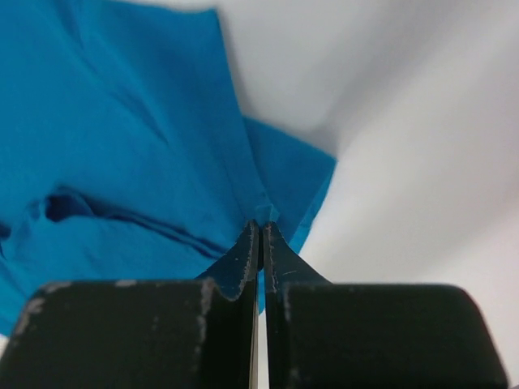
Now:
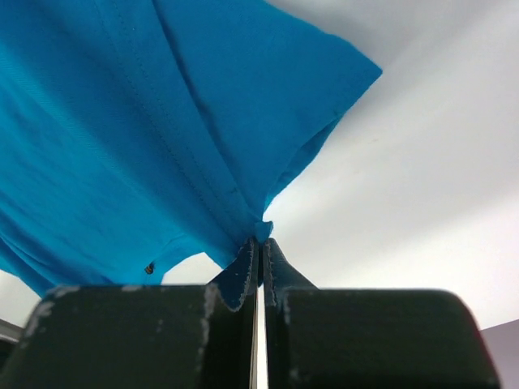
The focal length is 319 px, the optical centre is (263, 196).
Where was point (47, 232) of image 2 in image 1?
hidden
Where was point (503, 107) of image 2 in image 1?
[425, 219]
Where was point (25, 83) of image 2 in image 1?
[100, 244]
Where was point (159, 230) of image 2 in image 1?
hidden
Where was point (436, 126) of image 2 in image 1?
[382, 237]
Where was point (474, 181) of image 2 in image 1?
[430, 273]
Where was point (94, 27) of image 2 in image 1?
[142, 206]
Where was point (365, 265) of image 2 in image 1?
hidden
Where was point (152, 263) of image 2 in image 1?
hidden
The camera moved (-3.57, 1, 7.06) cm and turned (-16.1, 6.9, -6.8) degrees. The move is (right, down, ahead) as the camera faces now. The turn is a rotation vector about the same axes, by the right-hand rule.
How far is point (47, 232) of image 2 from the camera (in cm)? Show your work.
Match in image 1: hidden, so can't triangulate
Depth ≈ 22.4 cm
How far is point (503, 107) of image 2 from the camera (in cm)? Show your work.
Match in image 1: (425, 219)
Lens distortion: small
Corrected for the turn = (425, 219) rotated by (16.1, -6.9, 6.8) degrees = (382, 146)
Disparity in x = 382 - 503 = -121 px
Pixels from centre = 382 - 263 = 119 px
Depth = (focal length · move right - pixels from centre · move ahead) / disparity = (319 · (-3.57) - 119 · 7.06) / (-121) = (-1138.83 - 840.14) / (-121) = -1978.97 / (-121) = 16.4 cm
